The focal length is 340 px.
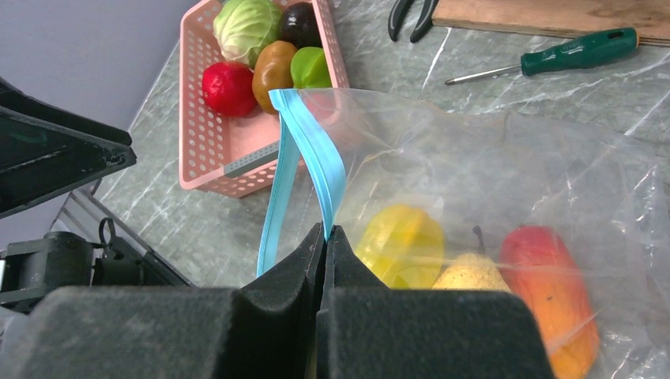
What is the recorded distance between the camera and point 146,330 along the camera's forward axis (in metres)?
0.031

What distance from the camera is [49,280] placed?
0.359 metres

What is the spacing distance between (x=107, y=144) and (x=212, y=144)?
0.224 metres

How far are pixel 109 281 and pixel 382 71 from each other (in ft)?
1.402

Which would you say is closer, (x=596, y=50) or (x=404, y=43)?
(x=596, y=50)

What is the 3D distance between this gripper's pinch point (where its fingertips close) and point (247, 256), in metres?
0.299

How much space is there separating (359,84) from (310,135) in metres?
0.311

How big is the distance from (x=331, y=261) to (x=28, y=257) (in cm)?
43.1

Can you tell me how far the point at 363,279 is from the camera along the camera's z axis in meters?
0.085

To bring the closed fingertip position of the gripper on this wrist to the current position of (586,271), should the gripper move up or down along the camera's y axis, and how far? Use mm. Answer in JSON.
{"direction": "down", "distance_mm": 45}

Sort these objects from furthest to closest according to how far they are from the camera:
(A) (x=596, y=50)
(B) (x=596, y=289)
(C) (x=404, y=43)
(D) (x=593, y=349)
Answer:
(C) (x=404, y=43) > (A) (x=596, y=50) > (B) (x=596, y=289) > (D) (x=593, y=349)

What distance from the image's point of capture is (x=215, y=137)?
46.2 cm

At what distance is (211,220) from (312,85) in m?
0.231

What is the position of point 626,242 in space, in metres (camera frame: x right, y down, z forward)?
(0.219, 0.042, 0.260)

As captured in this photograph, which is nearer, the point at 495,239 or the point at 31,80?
the point at 495,239

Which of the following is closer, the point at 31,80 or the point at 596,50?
the point at 596,50

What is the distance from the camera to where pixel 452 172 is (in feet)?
1.102

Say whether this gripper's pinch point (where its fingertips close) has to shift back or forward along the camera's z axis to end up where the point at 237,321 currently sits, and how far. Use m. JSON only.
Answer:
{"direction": "back", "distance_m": 0.115}

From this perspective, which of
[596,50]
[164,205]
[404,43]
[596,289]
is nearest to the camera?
[596,289]

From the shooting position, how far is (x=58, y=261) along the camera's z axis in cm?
37.2

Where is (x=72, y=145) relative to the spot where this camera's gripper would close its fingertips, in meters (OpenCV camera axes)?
(-0.167, -0.046, 0.068)

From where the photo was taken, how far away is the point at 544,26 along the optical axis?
33.0cm

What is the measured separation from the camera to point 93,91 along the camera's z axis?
617 mm

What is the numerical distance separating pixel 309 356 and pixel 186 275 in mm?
451

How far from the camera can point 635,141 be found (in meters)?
0.280

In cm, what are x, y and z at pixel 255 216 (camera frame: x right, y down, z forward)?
(-10.8, 3.6, 43.3)

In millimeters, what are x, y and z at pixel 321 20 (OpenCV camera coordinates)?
(-23, -191, 388)
